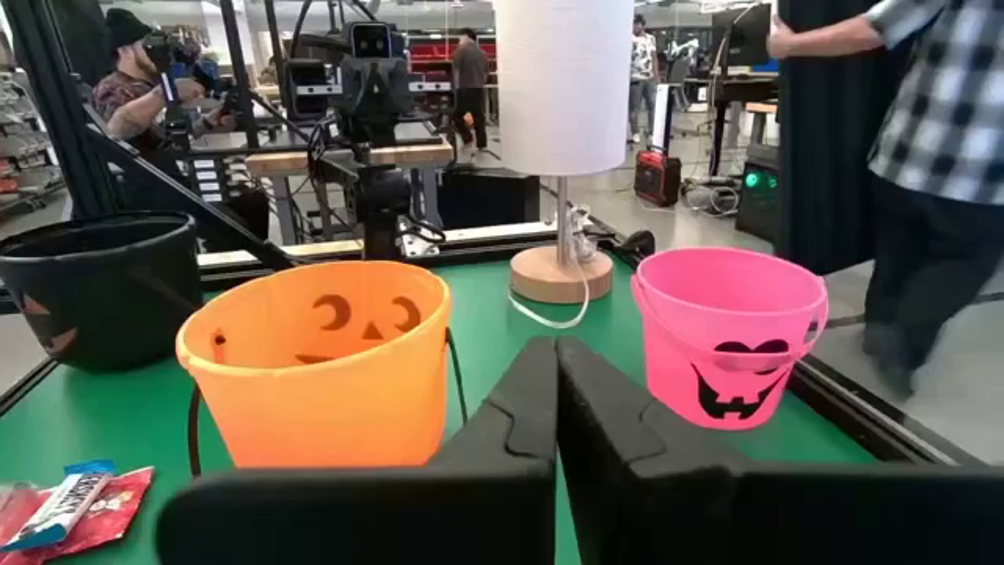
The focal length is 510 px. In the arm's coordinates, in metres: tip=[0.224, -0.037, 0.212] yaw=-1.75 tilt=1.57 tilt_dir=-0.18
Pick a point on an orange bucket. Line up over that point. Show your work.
Orange bucket: at (314, 377)
Where the gripper would land: below the image
Gap right in the image: about -0.114 m
Gap up in the image: about 0.147 m
Image right, in the arm's axes = (cos(yaw), sin(yaw)) = (cos(-1.75), sin(-1.75)) = (-0.178, -0.984)
Image up, in the arm's axes = (-sin(yaw), cos(yaw)) = (0.984, -0.178)
Move = gap right * image right + gap up * image up = -0.114 * (-0.178, -0.984) + 0.147 * (0.984, -0.178) = (0.165, 0.086) m
New position = tip + move = (0.224, -0.037) + (0.165, 0.086) = (0.389, 0.049) m
Length of the move = sqrt(0.165^2 + 0.086^2) = 0.186 m
Lined up before moving (within 0.02 m)? 0.186 >= 0.02, so no
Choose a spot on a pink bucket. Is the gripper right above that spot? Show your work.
Pink bucket: at (728, 333)
Where the gripper would land: below the image
Gap right in the image: about 0.156 m
Gap up in the image: about 0.242 m
Image right, in the arm's axes = (cos(yaw), sin(yaw)) = (cos(-1.75), sin(-1.75)) = (-0.178, -0.984)
Image up, in the arm's axes = (-sin(yaw), cos(yaw)) = (0.984, -0.178)
Move = gap right * image right + gap up * image up = 0.156 * (-0.178, -0.984) + 0.242 * (0.984, -0.178) = (0.210, -0.197) m
New position = tip + move = (0.224, -0.037) + (0.210, -0.197) = (0.434, -0.234) m
Length of the move = sqrt(0.210^2 + (-0.197)^2) = 0.288 m
Lined up (within 0.02 m)? 0.288 >= 0.02, so no
